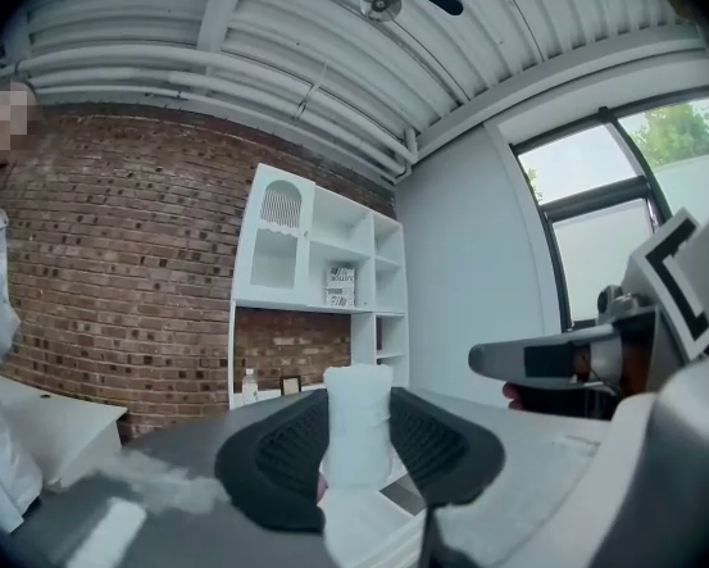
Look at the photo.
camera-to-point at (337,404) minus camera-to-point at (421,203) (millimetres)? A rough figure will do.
-1451 millimeters
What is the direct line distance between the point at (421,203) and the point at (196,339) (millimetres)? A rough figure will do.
1813 millimeters
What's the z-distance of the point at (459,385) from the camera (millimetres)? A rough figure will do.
1082 millimeters
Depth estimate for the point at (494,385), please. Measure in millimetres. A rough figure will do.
916 millimeters
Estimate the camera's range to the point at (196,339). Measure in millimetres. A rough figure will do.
739 millimeters
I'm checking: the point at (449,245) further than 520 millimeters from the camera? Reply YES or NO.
YES
